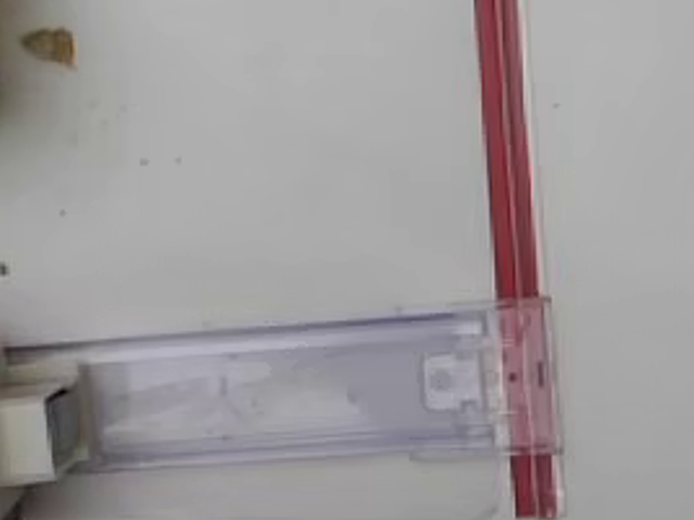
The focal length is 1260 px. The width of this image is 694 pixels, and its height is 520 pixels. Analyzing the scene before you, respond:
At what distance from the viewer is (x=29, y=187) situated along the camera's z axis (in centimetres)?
31.6

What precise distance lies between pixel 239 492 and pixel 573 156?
118mm

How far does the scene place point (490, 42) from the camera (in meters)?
0.31

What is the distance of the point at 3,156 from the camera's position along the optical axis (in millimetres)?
316

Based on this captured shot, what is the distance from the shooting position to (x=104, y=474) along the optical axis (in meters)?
0.32

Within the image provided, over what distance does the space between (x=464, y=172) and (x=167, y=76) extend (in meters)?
0.08

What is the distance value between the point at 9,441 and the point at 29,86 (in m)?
0.09

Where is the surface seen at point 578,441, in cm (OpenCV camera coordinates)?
(5.7, 4.5, 31.5)

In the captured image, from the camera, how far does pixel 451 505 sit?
31.7 cm

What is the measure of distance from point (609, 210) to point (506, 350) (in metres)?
0.04

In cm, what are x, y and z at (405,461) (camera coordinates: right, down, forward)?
(1.4, 5.1, 31.7)

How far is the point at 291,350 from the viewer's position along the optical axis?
31.6 cm

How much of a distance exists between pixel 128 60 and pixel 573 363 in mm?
133

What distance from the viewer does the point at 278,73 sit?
31.2 centimetres

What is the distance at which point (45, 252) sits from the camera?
0.32 m

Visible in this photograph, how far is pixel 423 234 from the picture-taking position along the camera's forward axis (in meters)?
0.31

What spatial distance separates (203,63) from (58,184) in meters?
0.05

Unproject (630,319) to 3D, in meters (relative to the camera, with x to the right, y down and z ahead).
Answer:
(0.068, 0.015, 0.312)
